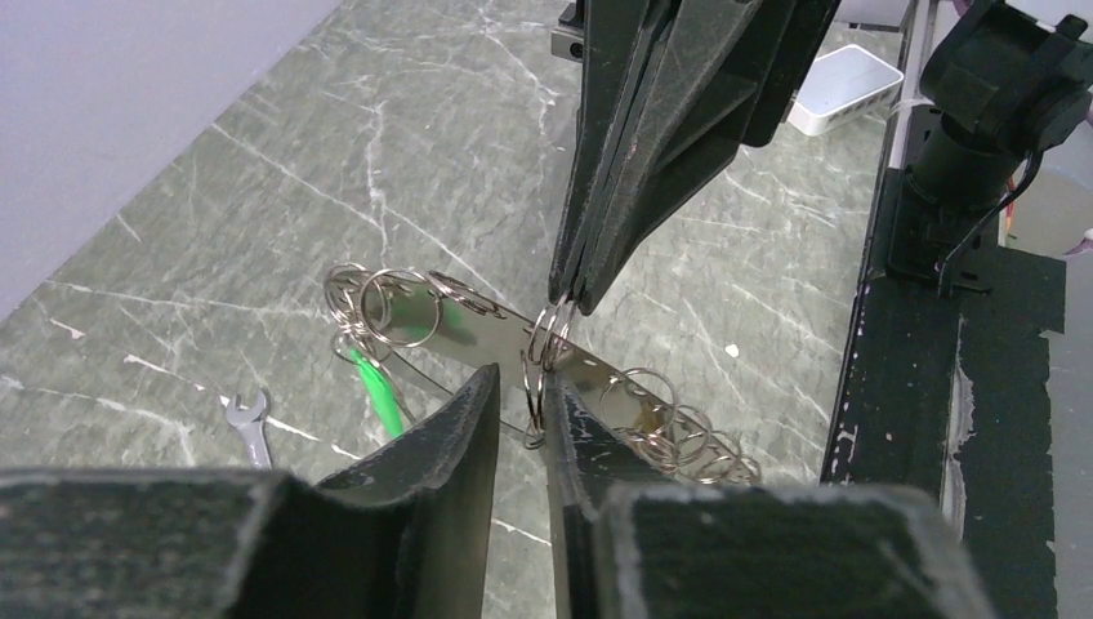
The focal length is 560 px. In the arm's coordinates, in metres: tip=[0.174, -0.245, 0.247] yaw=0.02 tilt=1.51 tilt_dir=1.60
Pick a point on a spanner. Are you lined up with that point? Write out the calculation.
Spanner: pixel (244, 418)
Where the gripper would land if it went straight down: (587, 564)
Error right in the image ≈ -0.256 m
Error up in the image ≈ 0.106 m
Image right, in the arm's axes = (cos(yaw), sin(yaw)) = (cos(0.02), sin(0.02)) = (1.000, 0.020)
Image up, in the arm's axes = (-sin(yaw), cos(yaw)) = (-0.020, 1.000)
Move = error right · image right + error up · image up = -0.256 · (1.000, 0.020) + 0.106 · (-0.020, 1.000) = (-0.258, 0.101) m
Target = tip + move = (0.174, -0.245) + (-0.258, 0.101) = (-0.084, -0.144) m
Length of the move = √((-0.258)² + 0.101²) = 0.277 m
Lined up (within 0.02 m)? 0.277 ≥ 0.02, so no
